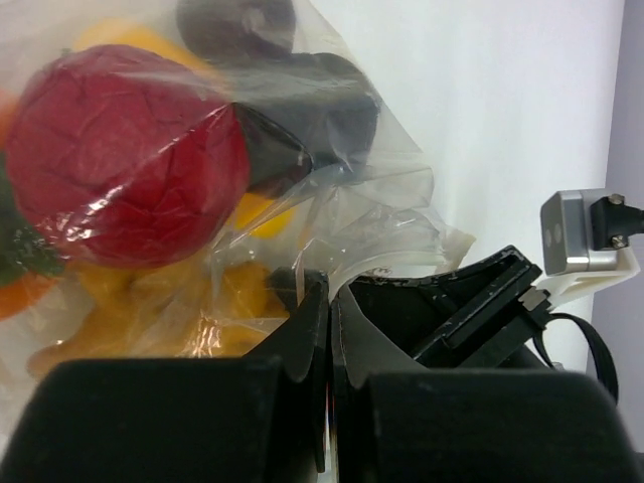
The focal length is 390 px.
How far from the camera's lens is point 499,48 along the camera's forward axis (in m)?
0.38

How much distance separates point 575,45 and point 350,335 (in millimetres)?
545

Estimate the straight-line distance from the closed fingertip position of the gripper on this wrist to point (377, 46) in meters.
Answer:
0.21

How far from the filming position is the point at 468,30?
1.135ft

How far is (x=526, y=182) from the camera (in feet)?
1.36

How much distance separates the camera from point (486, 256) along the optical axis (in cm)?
37.8

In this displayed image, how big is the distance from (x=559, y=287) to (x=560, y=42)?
40.4 centimetres

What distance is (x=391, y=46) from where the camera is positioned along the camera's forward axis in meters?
0.29

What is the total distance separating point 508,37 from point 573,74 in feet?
0.47

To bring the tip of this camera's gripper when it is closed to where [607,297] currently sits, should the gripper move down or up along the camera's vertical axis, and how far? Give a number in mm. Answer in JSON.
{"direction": "down", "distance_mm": 58}

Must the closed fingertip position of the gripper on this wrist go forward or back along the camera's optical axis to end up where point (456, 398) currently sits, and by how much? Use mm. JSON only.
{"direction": "back", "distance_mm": 117}

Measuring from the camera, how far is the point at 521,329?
0.540 feet

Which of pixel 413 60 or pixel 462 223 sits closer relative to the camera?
pixel 413 60

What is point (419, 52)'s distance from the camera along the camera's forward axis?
1.017ft

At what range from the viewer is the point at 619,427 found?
1.24 inches

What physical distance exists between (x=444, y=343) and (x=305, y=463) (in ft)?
0.36

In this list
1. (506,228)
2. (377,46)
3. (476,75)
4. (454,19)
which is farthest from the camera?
(506,228)

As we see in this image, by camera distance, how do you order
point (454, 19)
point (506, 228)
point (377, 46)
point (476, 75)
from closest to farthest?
point (377, 46) → point (454, 19) → point (476, 75) → point (506, 228)

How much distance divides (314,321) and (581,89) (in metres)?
0.54

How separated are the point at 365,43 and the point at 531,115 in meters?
0.23

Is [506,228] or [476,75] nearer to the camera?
[476,75]

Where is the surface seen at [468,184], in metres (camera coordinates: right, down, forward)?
(0.128, -0.052, 0.354)

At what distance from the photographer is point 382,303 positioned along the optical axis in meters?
0.18

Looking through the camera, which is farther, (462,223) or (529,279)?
(462,223)

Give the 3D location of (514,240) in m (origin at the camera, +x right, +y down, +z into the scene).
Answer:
(0.194, -0.001, 0.405)

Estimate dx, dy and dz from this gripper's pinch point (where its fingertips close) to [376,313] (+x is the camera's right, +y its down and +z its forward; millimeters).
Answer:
(22, 14, 36)

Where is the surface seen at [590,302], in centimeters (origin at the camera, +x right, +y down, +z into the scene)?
(35.8, 8.2, 52.9)
